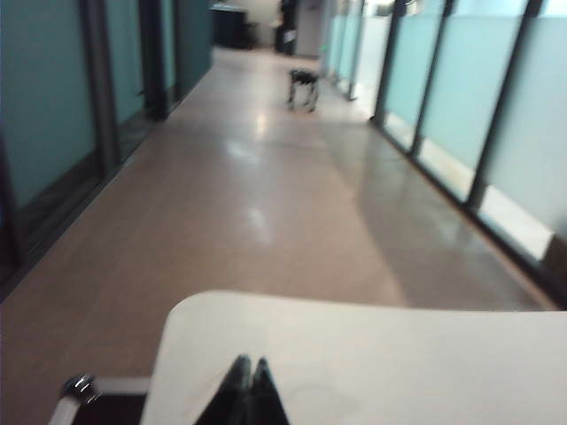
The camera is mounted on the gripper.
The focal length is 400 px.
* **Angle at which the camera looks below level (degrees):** 23°
